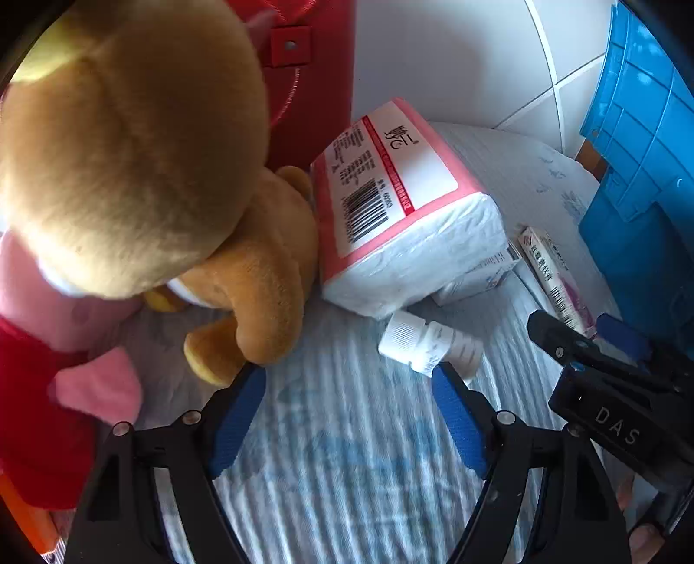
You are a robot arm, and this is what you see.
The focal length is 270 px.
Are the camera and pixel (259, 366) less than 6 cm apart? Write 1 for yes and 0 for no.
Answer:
0
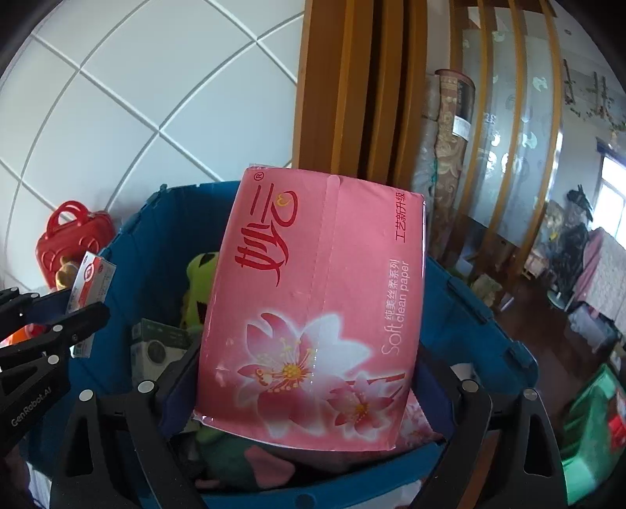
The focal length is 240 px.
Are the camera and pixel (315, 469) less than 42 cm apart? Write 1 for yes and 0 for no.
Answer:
1
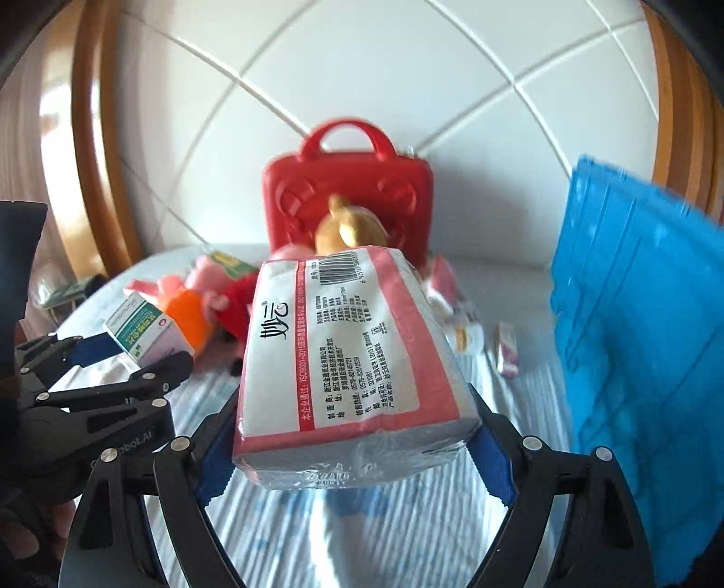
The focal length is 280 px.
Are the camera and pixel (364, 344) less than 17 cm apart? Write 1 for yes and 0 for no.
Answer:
1
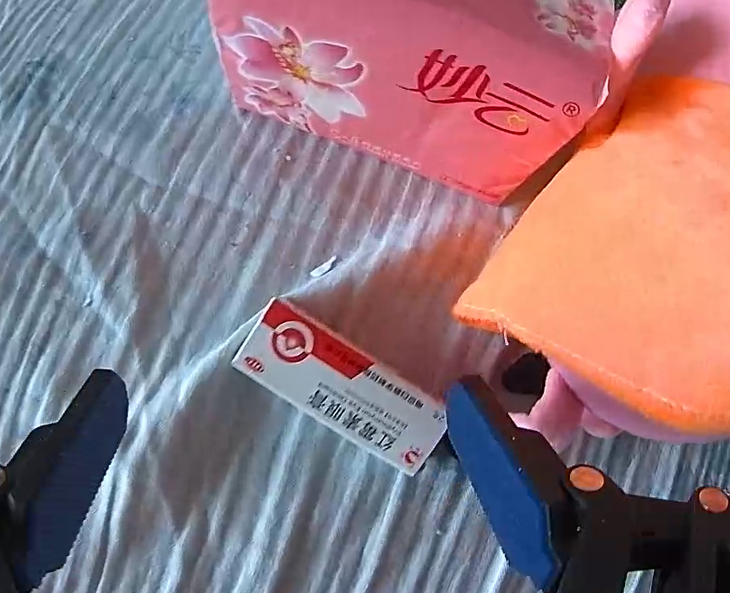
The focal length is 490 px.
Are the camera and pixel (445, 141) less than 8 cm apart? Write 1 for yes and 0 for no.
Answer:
0
